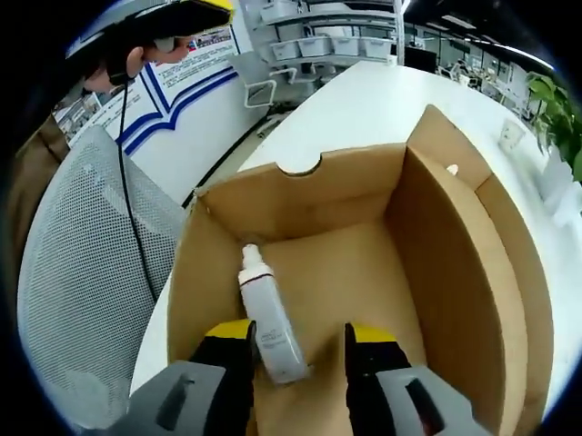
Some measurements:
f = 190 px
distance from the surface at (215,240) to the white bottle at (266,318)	2.7 in
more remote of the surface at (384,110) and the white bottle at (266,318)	the surface at (384,110)
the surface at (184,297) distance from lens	3.6 in
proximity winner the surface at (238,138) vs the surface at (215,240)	the surface at (215,240)
